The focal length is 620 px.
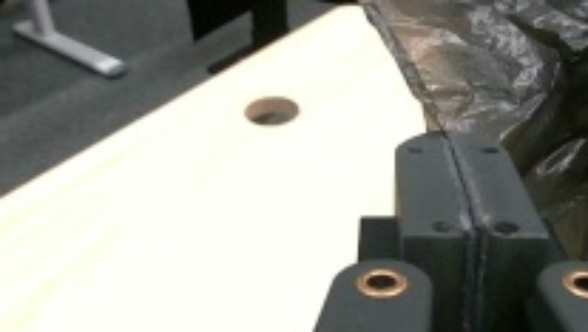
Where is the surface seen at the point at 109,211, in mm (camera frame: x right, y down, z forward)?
(-131, 32, 474)

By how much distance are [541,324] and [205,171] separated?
449mm

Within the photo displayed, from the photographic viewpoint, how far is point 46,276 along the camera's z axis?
1.402 ft

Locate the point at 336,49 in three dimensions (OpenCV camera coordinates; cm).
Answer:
(4.7, -12.6, 66.3)

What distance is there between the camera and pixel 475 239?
80mm

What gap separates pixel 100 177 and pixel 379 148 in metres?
0.221

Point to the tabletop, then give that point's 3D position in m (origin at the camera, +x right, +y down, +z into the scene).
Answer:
[143,228], at (-0.103, 0.043, 0.457)

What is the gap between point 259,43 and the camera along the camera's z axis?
1932 mm

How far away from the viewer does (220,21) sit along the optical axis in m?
1.811

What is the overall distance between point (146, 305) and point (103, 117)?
4.887ft

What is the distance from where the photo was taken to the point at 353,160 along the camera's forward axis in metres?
0.509

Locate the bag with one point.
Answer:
[583, 43]

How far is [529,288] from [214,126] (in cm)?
49.1

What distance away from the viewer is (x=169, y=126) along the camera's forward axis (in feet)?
1.835

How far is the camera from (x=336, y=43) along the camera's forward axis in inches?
26.57

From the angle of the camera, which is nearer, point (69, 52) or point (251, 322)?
point (251, 322)

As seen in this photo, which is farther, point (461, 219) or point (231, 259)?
point (231, 259)

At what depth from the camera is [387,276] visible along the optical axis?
73 millimetres

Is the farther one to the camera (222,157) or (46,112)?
(46,112)
